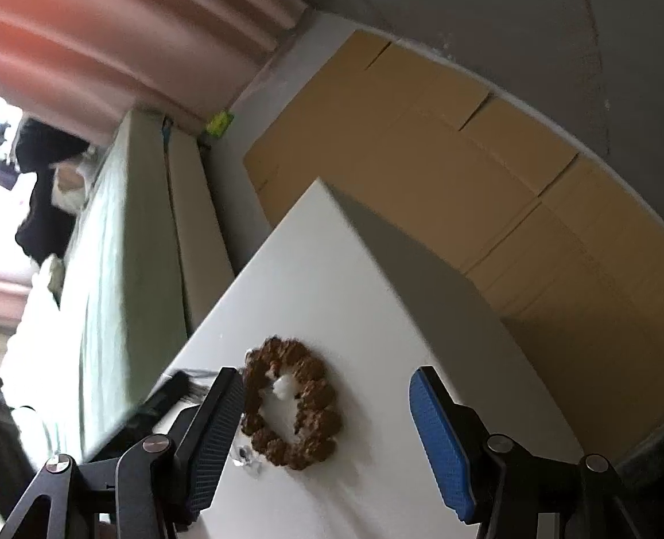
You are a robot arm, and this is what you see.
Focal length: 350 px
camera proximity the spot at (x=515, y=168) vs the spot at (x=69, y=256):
The spot at (x=515, y=168).
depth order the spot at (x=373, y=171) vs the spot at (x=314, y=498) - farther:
The spot at (x=373, y=171).
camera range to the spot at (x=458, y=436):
8 cm.
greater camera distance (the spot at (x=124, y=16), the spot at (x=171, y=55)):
The spot at (x=171, y=55).
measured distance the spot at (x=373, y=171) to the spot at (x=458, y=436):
79 cm.
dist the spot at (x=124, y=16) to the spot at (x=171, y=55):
27 cm.
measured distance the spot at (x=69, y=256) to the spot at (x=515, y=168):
176 cm.
